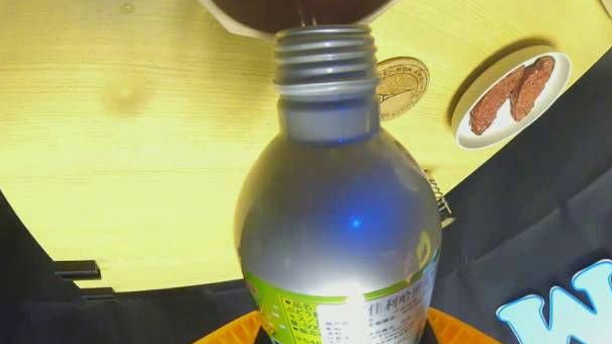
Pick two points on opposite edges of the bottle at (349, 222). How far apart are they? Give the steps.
Actual size ≈ 5.5 cm
Edge pixels: (238, 203), (440, 238)
Size in pixels = √((440 − 238)² + (238 − 203)²) = 205 px
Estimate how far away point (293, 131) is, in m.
0.081
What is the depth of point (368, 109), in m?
0.081
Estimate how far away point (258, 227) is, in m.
0.079
